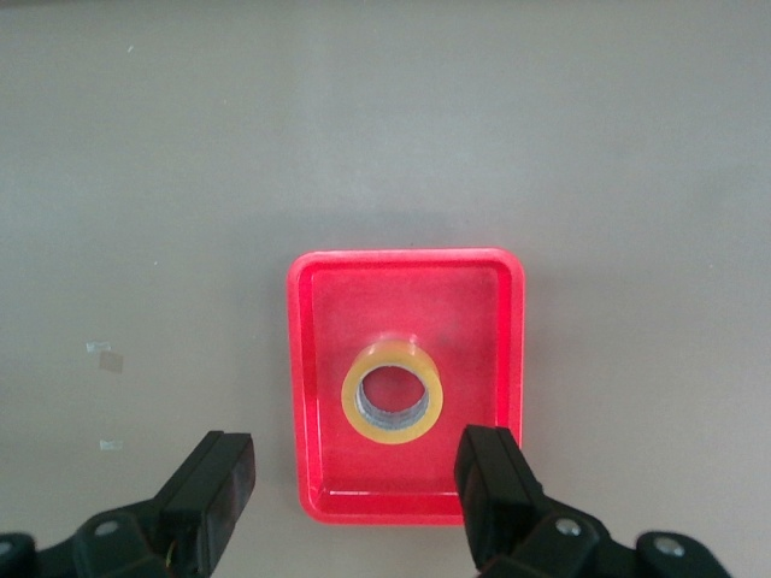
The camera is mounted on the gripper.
The real width of the tape near x=383, y=426 is roughly 11.3 centimeters.
